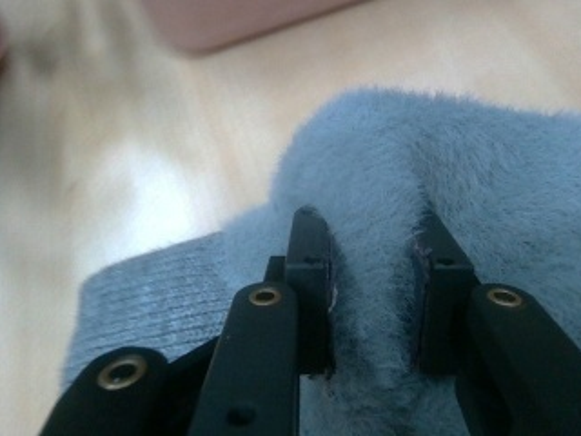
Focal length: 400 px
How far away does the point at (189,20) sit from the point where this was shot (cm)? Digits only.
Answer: 21.3
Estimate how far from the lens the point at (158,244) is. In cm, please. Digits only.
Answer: 19.6
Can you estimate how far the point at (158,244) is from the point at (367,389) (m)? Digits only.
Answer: 0.143
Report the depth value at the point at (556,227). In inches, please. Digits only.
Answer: 3.6
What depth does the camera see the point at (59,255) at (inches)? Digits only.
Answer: 7.9
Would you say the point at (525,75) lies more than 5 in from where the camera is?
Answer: Yep
